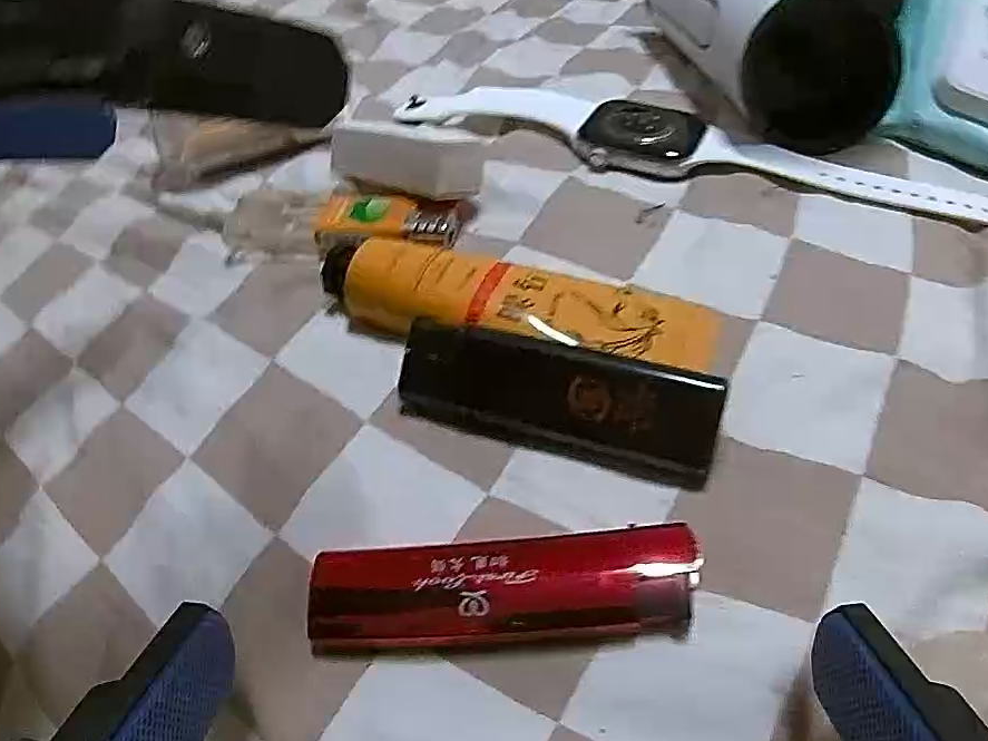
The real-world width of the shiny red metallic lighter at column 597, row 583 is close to 2.1 cm.
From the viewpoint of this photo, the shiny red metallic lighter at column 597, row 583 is 13.0 cm away.
